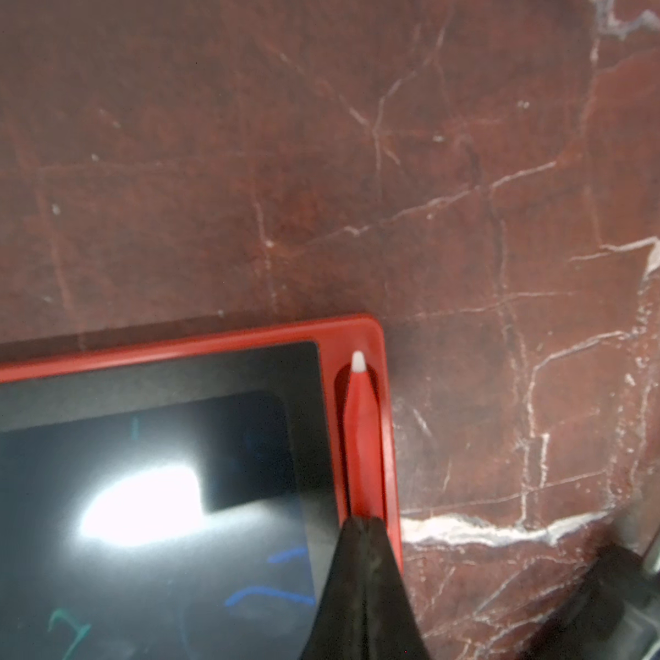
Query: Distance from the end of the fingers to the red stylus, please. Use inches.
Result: 0.9 inches
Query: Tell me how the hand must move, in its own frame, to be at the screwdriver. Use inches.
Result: 3.1 inches right, then 1.6 inches down, then 0.1 inches forward
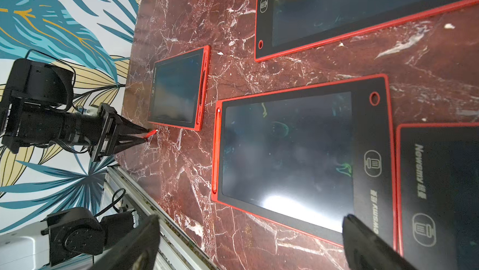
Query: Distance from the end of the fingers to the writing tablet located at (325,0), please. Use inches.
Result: 8.5 inches
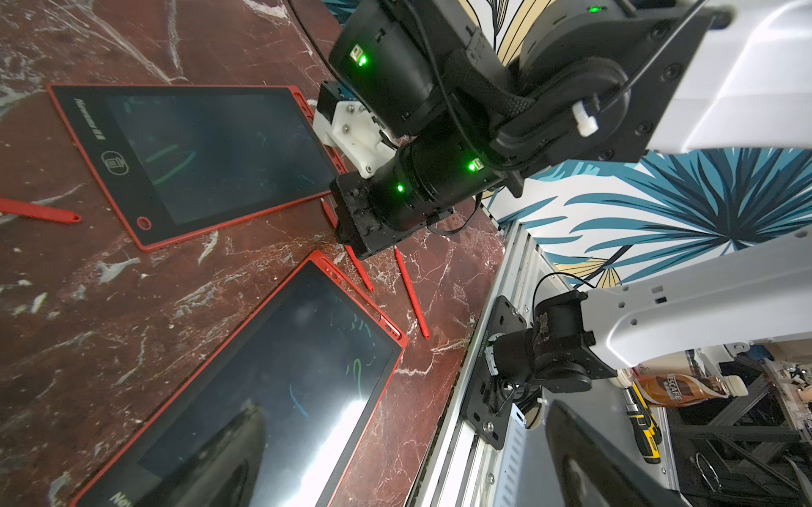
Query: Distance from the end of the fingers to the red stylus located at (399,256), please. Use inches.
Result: 11.1 inches
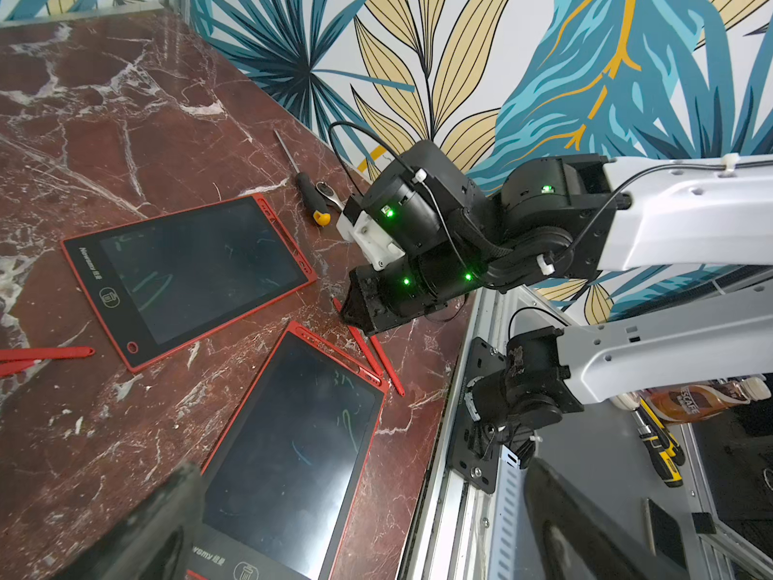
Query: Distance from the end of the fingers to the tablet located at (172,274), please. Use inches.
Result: 13.0 inches
